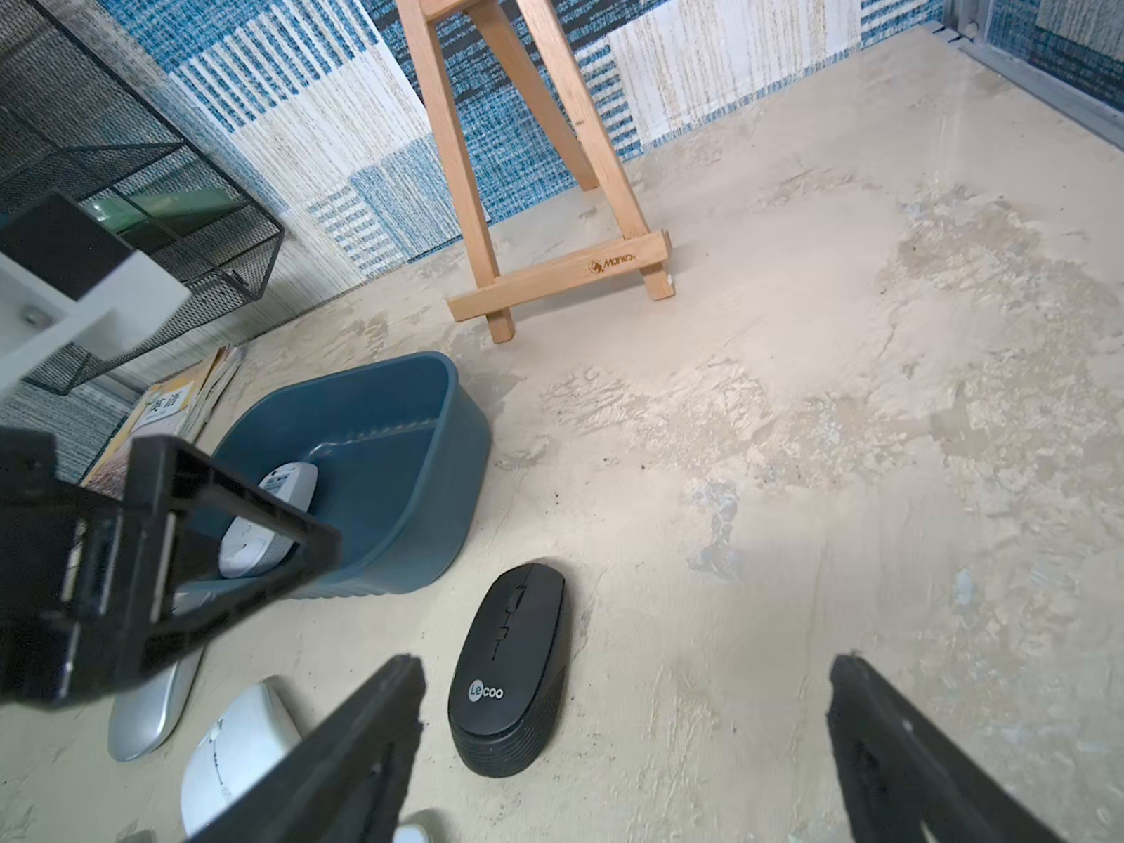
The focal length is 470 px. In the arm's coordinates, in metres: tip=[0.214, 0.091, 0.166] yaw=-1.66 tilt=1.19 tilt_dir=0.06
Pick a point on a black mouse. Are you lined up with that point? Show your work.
Black mouse: at (504, 700)
Going straight down, the gripper lands at: (756, 772)
Offset right in the image ≈ -0.115 m
Offset up in the image ≈ 0.028 m
Image right, in the arm's axes = (cos(yaw), sin(yaw)) = (cos(-1.66), sin(-1.66)) = (-0.089, -0.996)
Image up, in the arm's axes = (-sin(yaw), cos(yaw)) = (0.996, -0.089)
Move = offset right · image right + offset up · image up = -0.115 · (-0.089, -0.996) + 0.028 · (0.996, -0.089) = (0.038, 0.112) m
New position = tip + move = (0.214, 0.091) + (0.038, 0.112) = (0.252, 0.203) m
Distance to move = √(0.038² + 0.112²) = 0.118 m
Lined up (within 0.02 m)? 0.118 ≥ 0.02, so no
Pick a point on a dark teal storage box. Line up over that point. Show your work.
Dark teal storage box: at (387, 423)
Going straight down, the gripper lands at: (756, 772)
Offset right in the image ≈ -0.281 m
Offset up in the image ≈ 0.246 m
Image right, in the arm's axes = (cos(yaw), sin(yaw)) = (cos(-1.66), sin(-1.66)) = (-0.089, -0.996)
Image up, in the arm's axes = (-sin(yaw), cos(yaw)) = (0.996, -0.089)
Move = offset right · image right + offset up · image up = -0.281 · (-0.089, -0.996) + 0.246 · (0.996, -0.089) = (0.270, 0.258) m
New position = tip + move = (0.214, 0.091) + (0.270, 0.258) = (0.484, 0.349) m
Distance to move = √(0.270² + 0.258²) = 0.373 m
Lined up to begin with (within 0.02 m)? 0.373 ≥ 0.02, so no
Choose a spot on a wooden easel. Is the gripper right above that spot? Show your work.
Wooden easel: at (640, 250)
Going straight down, the gripper lands at: (756, 772)
Offset right in the image ≈ -0.024 m
Offset up in the image ≈ 0.294 m
Image right, in the arm's axes = (cos(yaw), sin(yaw)) = (cos(-1.66), sin(-1.66)) = (-0.089, -0.996)
Image up, in the arm's axes = (-sin(yaw), cos(yaw)) = (0.996, -0.089)
Move = offset right · image right + offset up · image up = -0.024 · (-0.089, -0.996) + 0.294 · (0.996, -0.089) = (0.295, -0.002) m
New position = tip + move = (0.214, 0.091) + (0.295, -0.002) = (0.509, 0.089) m
Distance to move = √(0.295² + (-0.002)²) = 0.295 m
Lined up (within 0.02 m)? 0.295 ≥ 0.02, so no
